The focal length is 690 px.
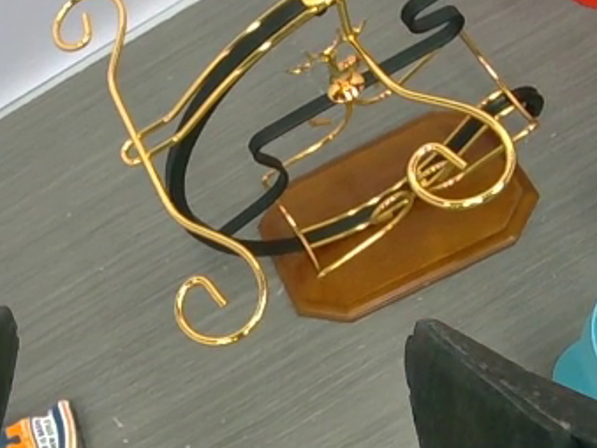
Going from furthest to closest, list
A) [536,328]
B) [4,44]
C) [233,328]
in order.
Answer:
1. [4,44]
2. [233,328]
3. [536,328]

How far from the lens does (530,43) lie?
64.1 cm

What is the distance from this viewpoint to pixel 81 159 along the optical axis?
686 mm

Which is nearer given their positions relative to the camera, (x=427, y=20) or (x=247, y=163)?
(x=427, y=20)

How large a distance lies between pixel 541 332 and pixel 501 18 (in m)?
0.292

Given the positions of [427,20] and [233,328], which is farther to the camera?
[233,328]

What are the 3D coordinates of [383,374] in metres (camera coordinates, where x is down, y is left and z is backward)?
(0.119, -0.065, -0.551)

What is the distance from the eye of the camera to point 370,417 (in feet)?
1.772

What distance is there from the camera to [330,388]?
1.817ft

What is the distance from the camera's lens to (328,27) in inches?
27.13

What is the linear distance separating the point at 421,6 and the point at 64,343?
42.4 cm

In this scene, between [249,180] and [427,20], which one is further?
[249,180]

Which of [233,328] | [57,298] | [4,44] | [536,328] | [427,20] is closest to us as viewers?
[427,20]

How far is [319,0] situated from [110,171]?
0.390 meters

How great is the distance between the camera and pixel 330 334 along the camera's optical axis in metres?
0.571

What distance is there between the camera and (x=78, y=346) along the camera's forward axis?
1.990 ft

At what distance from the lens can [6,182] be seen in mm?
695

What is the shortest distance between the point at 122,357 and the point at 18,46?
34.7 centimetres

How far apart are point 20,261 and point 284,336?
0.913 feet

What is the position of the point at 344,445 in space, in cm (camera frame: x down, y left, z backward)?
(17.1, -3.5, -53.5)

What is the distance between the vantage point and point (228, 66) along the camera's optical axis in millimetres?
354

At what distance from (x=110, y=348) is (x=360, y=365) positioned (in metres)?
0.221

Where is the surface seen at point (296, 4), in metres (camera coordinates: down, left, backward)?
(-0.108, 0.002, -0.345)
